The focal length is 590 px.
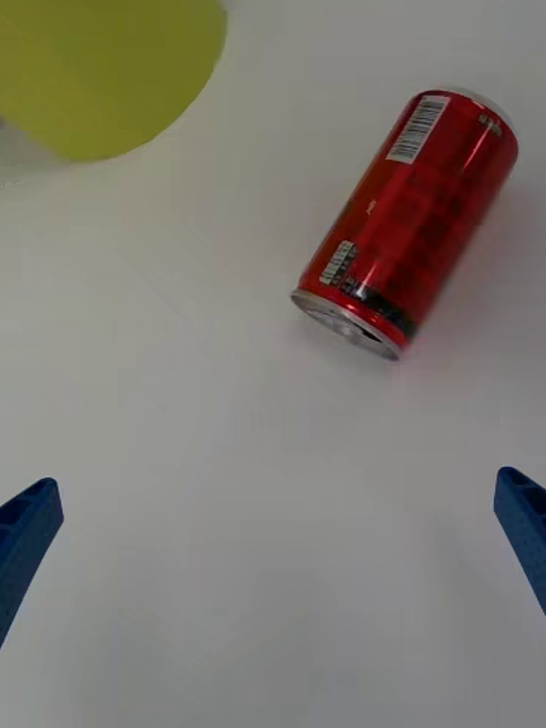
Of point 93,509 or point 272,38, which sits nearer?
point 93,509

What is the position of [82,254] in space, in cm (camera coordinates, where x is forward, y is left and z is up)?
(35.4, 11.5, 6.7)

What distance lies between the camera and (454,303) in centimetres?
24.9

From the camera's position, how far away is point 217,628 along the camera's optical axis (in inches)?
9.82

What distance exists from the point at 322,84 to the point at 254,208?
8.3 centimetres

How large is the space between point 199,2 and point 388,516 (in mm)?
305

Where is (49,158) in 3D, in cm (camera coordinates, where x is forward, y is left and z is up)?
(39.8, 15.4, 14.2)

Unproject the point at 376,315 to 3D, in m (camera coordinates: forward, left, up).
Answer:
(0.214, -0.038, 0.018)

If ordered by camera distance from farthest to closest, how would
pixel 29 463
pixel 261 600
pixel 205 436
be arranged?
pixel 29 463
pixel 205 436
pixel 261 600

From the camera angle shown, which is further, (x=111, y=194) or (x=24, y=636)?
(x=111, y=194)

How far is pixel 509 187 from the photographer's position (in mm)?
255

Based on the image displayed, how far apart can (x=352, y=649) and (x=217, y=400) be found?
0.121 metres

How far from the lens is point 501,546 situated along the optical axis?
0.212 meters

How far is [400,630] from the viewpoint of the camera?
21.8 centimetres

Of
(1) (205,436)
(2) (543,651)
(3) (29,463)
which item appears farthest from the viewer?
(3) (29,463)

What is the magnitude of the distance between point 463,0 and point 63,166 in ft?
0.877

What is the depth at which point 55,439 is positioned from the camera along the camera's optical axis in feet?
1.042

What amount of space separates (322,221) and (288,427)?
0.344 feet

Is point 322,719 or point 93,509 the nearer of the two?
point 322,719

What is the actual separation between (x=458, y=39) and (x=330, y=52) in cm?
7.3

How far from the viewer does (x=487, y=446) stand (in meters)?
0.225

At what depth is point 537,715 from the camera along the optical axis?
192 millimetres

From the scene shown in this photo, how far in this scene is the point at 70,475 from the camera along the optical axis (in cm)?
30.6
